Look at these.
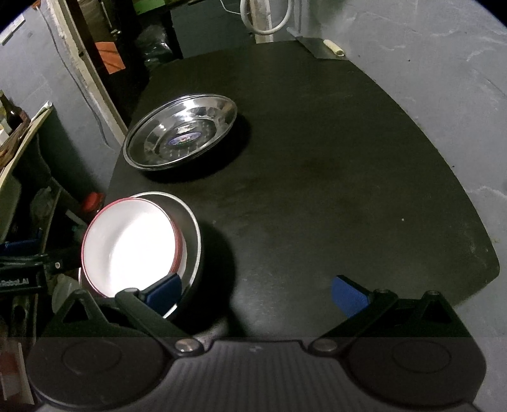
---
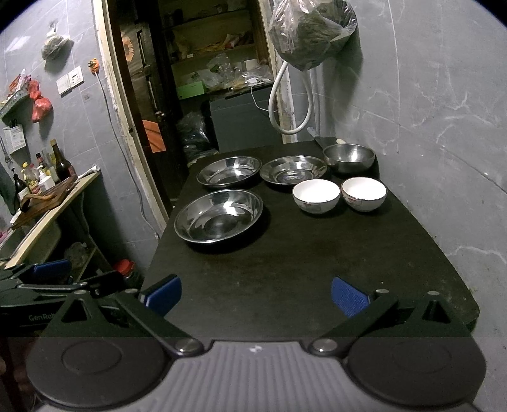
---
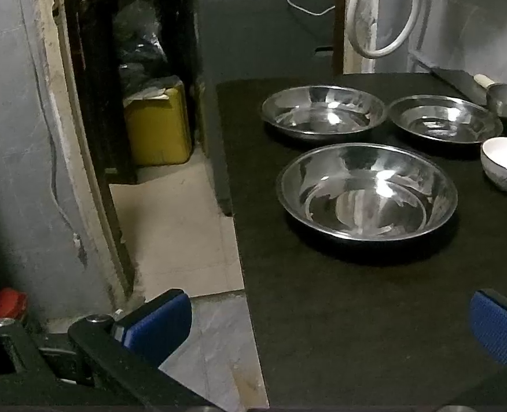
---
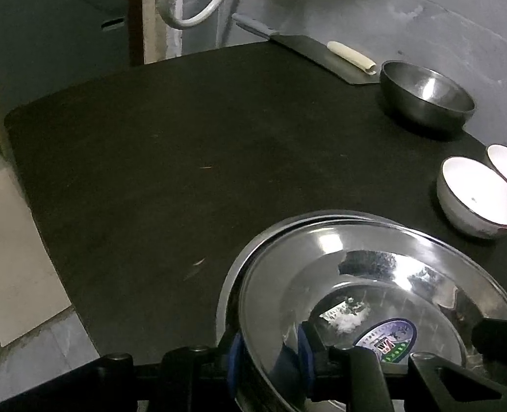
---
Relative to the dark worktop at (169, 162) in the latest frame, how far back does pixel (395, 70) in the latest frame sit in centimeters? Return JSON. {"result_cm": 11.5}
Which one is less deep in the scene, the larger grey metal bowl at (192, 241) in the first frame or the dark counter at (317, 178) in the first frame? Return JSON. {"result": "larger grey metal bowl"}
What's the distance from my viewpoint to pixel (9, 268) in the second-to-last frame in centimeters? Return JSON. {"result_cm": 115.4}
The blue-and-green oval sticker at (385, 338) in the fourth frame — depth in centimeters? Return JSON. {"result_cm": 18.2}
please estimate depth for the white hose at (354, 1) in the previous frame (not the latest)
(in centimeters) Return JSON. {"result_cm": 79.2}
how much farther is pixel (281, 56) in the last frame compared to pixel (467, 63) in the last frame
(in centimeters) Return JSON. {"result_cm": 11.6}
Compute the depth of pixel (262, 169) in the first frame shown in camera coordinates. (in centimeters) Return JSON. {"result_cm": 27.4}
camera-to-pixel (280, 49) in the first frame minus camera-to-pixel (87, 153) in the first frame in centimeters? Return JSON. {"result_cm": -45.0}
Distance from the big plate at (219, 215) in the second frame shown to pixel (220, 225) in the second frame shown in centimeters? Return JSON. {"result_cm": 3.4}
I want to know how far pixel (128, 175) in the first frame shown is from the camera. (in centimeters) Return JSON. {"result_cm": 30.3}
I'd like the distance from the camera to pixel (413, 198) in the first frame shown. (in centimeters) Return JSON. {"result_cm": 23.0}
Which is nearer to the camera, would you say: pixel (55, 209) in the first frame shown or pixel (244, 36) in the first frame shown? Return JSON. {"result": "pixel (55, 209) in the first frame shown"}
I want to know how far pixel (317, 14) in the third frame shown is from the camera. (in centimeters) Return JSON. {"result_cm": 128.3}
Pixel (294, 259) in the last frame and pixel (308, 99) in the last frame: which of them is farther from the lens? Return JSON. {"result": "pixel (308, 99) in the last frame"}
